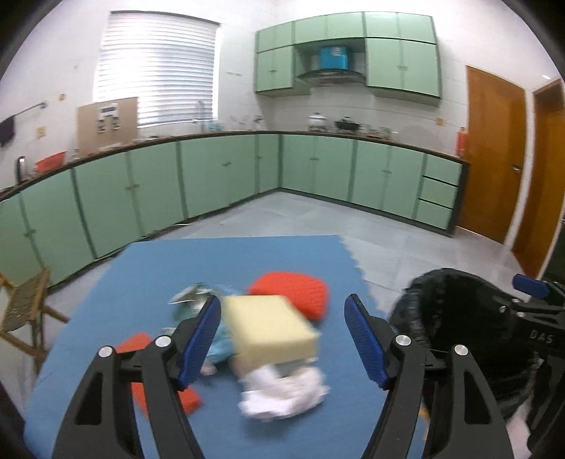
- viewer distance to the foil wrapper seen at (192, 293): 0.284m
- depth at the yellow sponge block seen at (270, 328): 0.198m
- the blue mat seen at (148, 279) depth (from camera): 0.364m
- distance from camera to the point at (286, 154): 2.470m
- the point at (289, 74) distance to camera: 2.064m
